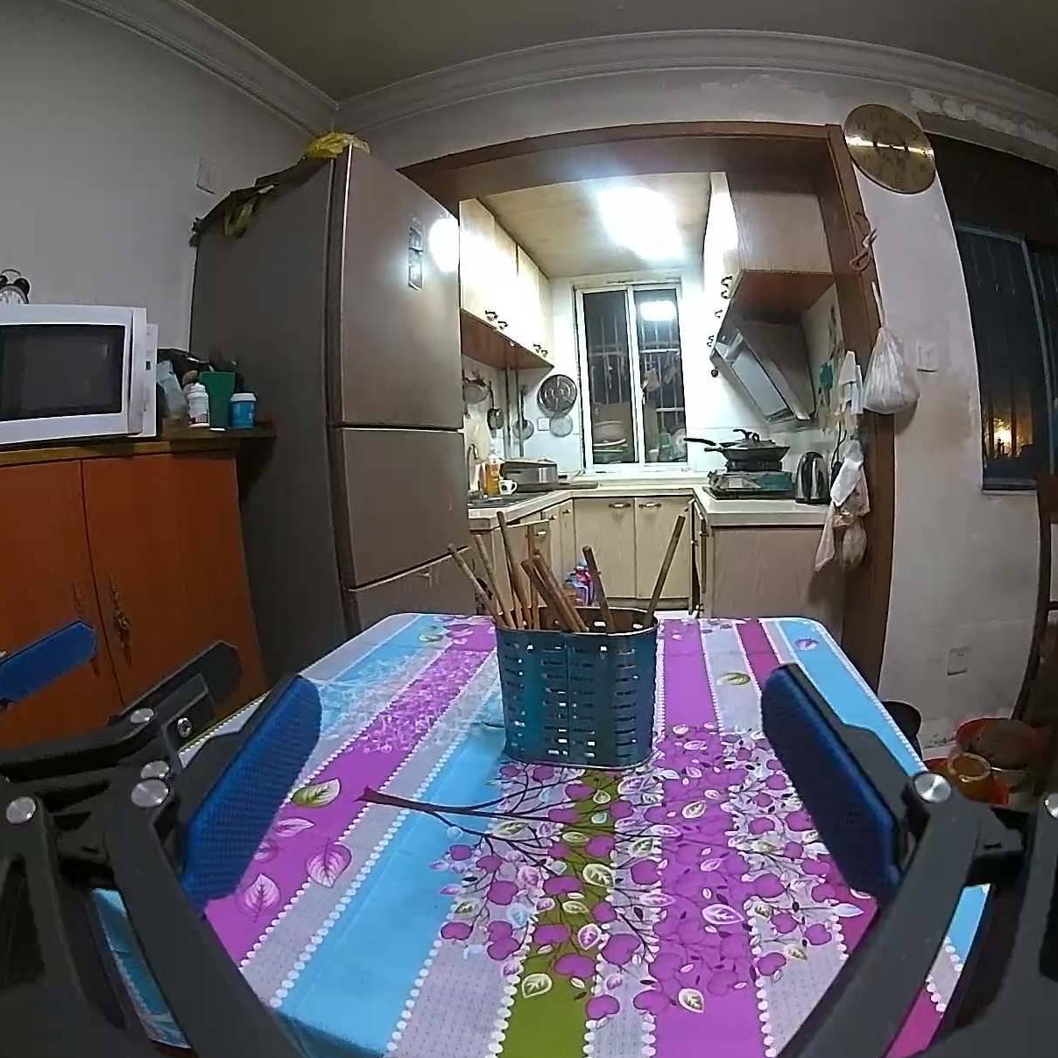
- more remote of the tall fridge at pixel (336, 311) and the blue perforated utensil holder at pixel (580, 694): tall fridge
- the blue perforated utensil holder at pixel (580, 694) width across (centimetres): 14
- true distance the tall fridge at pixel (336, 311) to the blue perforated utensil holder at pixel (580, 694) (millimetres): 969
